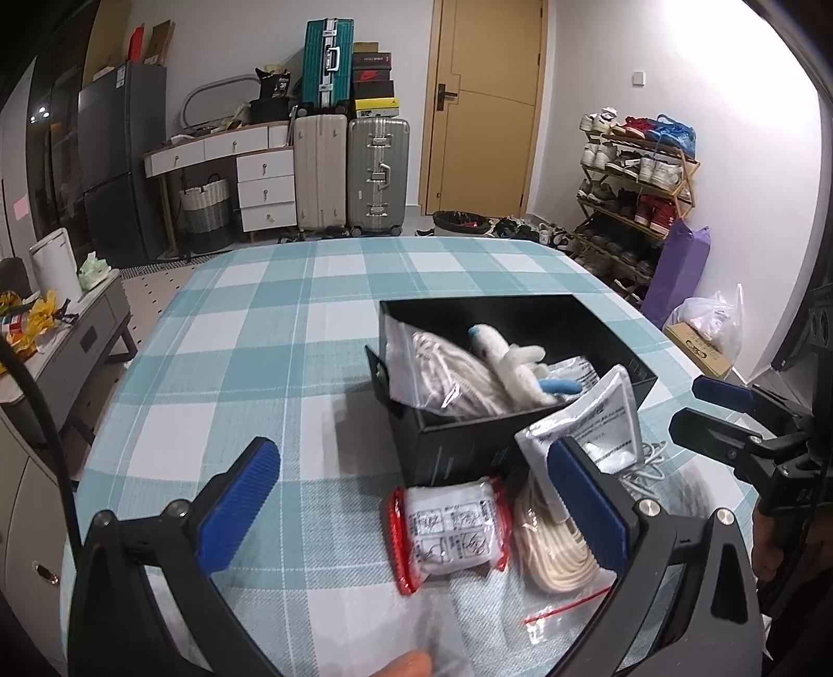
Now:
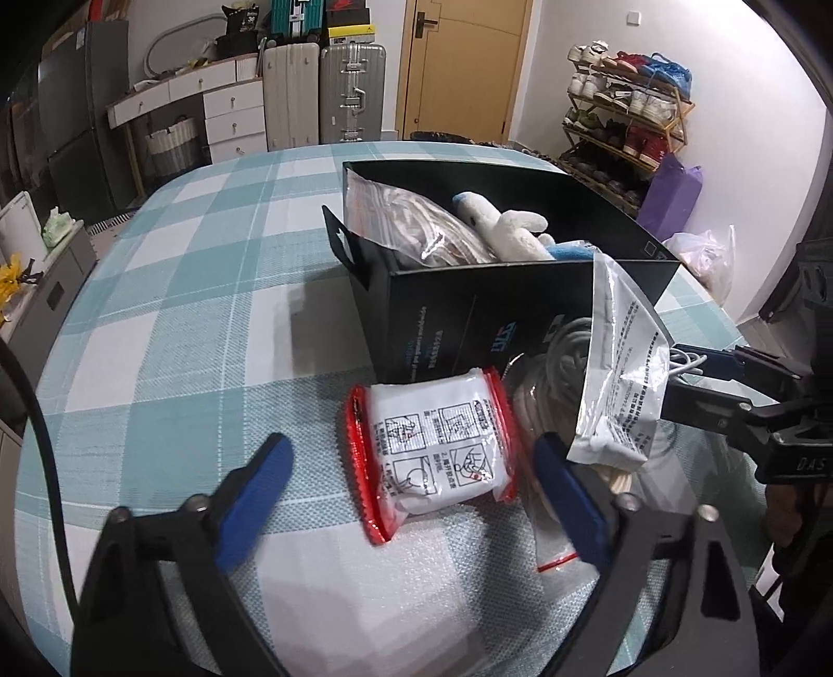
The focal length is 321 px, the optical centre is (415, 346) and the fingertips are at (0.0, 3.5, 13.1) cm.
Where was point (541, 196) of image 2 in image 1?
[545, 316]
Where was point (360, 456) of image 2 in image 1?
[394, 537]
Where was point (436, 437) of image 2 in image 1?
[452, 525]
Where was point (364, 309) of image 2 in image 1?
[396, 431]
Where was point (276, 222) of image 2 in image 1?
[316, 327]
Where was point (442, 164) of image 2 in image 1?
[460, 300]
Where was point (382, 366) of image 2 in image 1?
[409, 473]
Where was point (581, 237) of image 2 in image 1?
[577, 353]
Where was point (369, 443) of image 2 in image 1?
[405, 528]
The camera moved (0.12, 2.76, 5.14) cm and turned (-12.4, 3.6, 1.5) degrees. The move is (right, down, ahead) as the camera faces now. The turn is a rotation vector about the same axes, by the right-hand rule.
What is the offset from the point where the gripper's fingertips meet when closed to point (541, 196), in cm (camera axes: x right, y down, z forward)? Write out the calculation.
Match in image 1: (545, 316)
Lens distortion: too large to triangulate
Estimated depth ≈ 21.3 cm
Right of the camera ≈ 9.7 cm
Down from the camera ≈ -11.5 cm
From the fingertips = (right, down, depth) - fingertips = (9.7, -11.5, 21.3) - (0.0, 3.5, 13.1) = (9.7, -15.0, 8.2) cm
Would closing now pinch that exact spot? no
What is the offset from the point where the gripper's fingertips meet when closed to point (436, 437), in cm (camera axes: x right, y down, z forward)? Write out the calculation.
Match in image 1: (452, 525)
Lens distortion: too large to triangulate
Estimated depth ≈ 11.2 cm
Right of the camera = (x - centre x) * depth / focal length = (436 - 415) * 11.2 / 321 = 0.7 cm
Down from the camera = (y - centre y) * depth / focal length = (437 - 346) * 11.2 / 321 = 3.2 cm
From the fingertips = (right, down, depth) - fingertips = (0.7, 3.2, 11.2) - (0.0, 3.5, 13.1) = (0.7, -0.3, -1.9) cm
Would closing now pinch that exact spot? yes
